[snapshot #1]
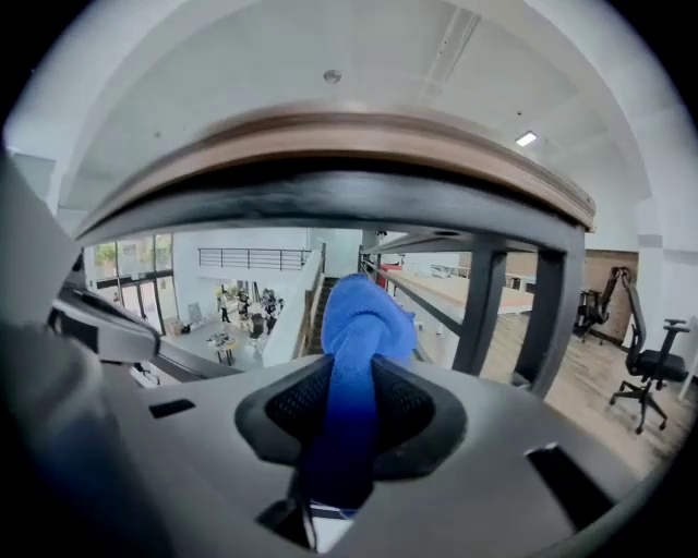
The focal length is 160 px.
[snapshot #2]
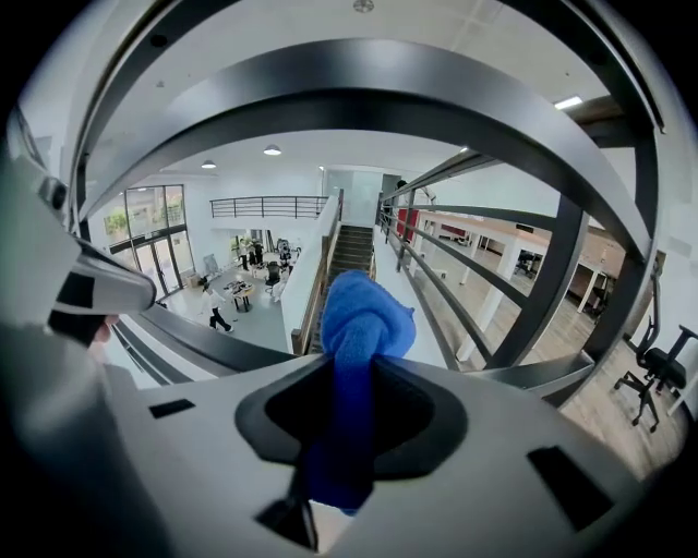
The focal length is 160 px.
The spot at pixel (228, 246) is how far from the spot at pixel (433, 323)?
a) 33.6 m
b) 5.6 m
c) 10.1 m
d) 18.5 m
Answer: c
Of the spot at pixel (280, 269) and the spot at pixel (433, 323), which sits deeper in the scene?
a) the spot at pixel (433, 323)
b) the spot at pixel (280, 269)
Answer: b
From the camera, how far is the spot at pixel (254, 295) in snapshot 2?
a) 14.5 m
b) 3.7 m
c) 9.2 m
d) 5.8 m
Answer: d
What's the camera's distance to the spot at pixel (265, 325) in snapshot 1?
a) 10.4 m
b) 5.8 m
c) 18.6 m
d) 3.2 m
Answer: b
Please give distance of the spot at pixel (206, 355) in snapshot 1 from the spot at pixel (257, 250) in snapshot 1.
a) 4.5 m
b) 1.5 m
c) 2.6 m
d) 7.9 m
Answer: a
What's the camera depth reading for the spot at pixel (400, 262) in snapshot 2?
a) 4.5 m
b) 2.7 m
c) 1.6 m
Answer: c
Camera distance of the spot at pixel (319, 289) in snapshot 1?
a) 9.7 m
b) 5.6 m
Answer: b
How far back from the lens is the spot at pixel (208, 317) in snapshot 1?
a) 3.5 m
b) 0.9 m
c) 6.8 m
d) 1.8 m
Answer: c
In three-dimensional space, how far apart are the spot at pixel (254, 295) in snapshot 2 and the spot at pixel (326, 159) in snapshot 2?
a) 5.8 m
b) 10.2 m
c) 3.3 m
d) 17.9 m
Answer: a
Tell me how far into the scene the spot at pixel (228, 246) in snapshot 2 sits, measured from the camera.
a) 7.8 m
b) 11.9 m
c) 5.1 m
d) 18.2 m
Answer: a
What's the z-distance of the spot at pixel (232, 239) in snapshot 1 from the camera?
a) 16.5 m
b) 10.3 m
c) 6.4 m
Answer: c
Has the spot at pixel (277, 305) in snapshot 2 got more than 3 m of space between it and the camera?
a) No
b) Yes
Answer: b
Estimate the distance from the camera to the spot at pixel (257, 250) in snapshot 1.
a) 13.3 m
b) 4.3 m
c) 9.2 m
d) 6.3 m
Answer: d
